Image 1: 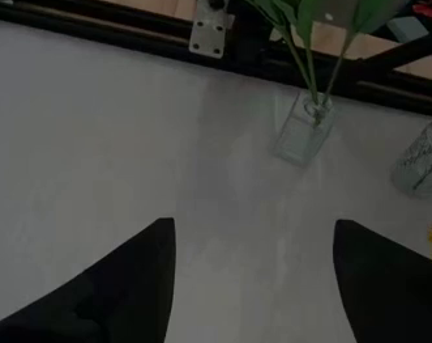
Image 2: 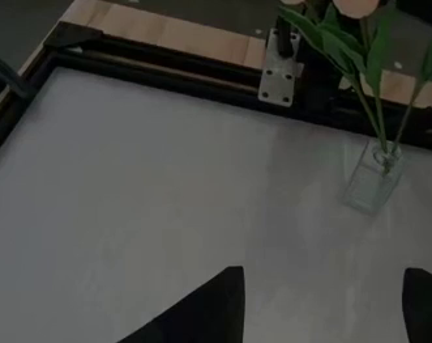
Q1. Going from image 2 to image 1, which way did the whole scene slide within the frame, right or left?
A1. Left.

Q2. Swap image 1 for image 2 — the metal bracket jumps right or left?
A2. Right.

